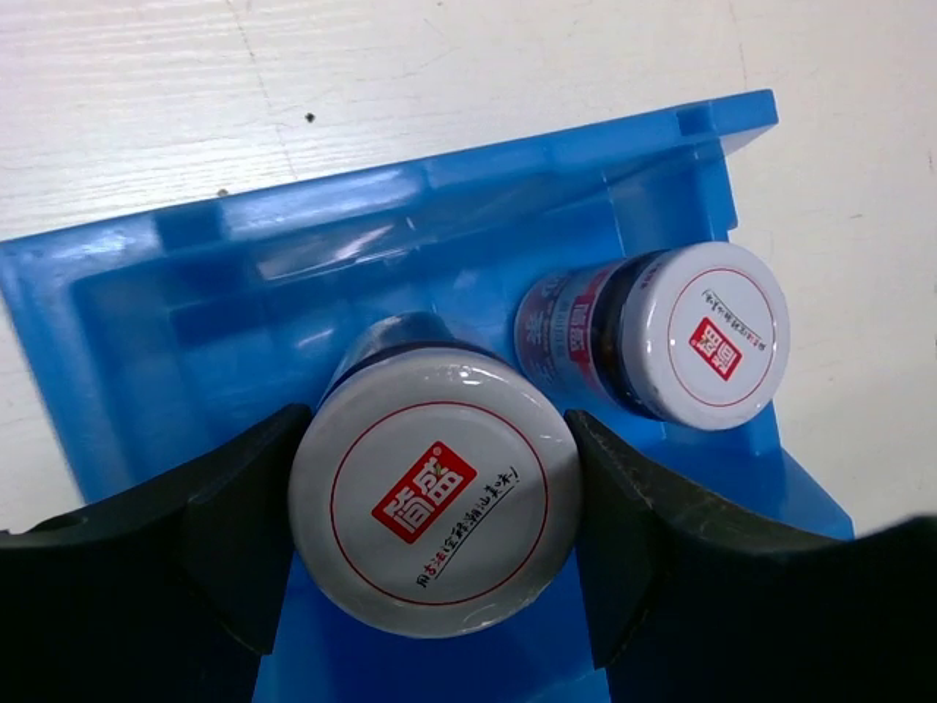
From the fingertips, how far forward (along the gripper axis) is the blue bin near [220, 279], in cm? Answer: Roughly 7.8 centimetres.
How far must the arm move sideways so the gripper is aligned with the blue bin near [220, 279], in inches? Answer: Left 3.4 inches.
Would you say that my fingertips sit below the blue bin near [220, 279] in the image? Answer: Yes.
